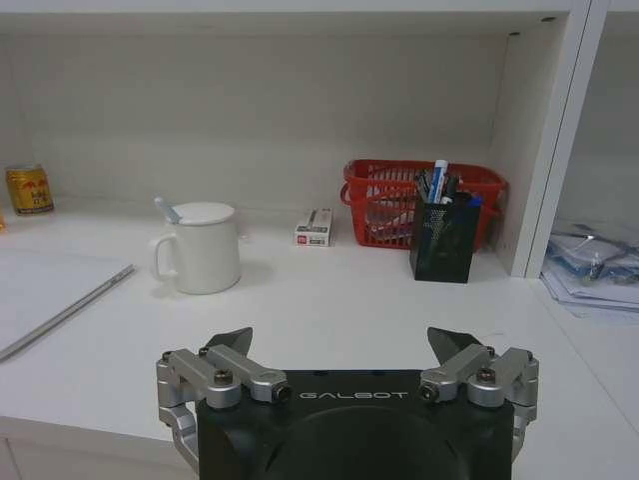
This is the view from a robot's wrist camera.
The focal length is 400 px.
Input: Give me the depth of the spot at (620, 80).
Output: 652 mm
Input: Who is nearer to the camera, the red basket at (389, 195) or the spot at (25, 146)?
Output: the red basket at (389, 195)
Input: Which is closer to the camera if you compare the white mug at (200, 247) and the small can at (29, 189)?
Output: the white mug
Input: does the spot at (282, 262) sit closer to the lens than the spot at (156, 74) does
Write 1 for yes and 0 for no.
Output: 1
